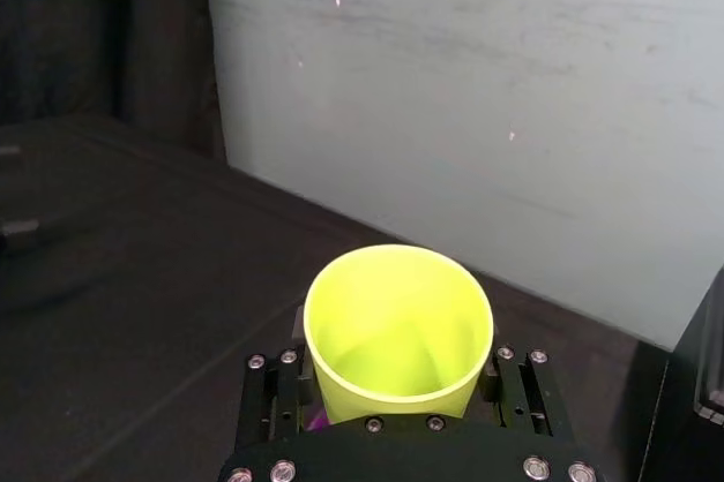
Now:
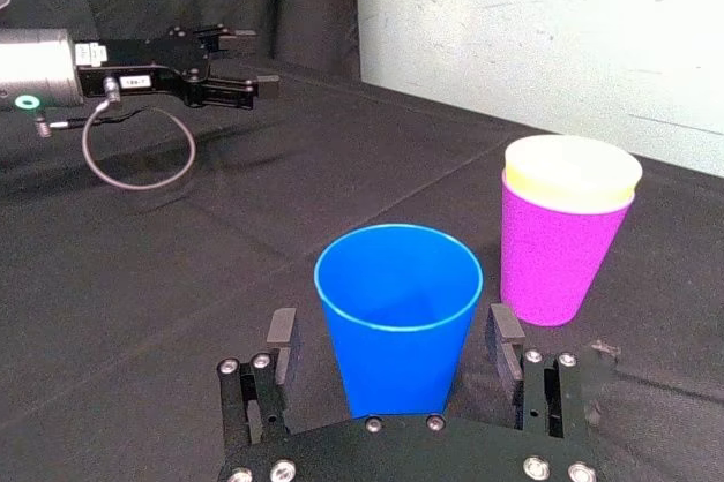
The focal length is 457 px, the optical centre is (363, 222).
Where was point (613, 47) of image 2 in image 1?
[473, 124]
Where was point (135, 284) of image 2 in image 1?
out of view
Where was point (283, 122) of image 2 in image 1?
[95, 230]
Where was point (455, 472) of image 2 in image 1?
on the gripper
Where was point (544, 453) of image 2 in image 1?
on the gripper
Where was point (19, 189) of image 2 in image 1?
out of view
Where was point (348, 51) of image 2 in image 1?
[207, 106]
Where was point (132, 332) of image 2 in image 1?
out of view
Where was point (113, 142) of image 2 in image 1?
out of view
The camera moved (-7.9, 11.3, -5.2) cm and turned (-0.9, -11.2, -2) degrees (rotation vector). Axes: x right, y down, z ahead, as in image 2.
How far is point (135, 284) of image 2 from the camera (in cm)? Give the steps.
Match in image 1: out of view, so can't triangulate
Depth ≈ 29.7 cm
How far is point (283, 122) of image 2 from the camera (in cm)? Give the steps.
Match in image 1: (95, 230)
Lens distortion: small
Without the rotation = (95, 230) rotated by (0.9, 11.2, 2) degrees = (204, 215)
Disparity in y = 215 - 122 = 93 px
Pixels from centre = 215 - 222 = -7 px
Depth = (focal length · move down - pixels from centre · move ahead) / disparity = (457 · 11.3 - (-7) · (-5.2)) / 93 = (5164.1 - 36.4) / 93 = 5127.7 / 93 = 55.1 cm
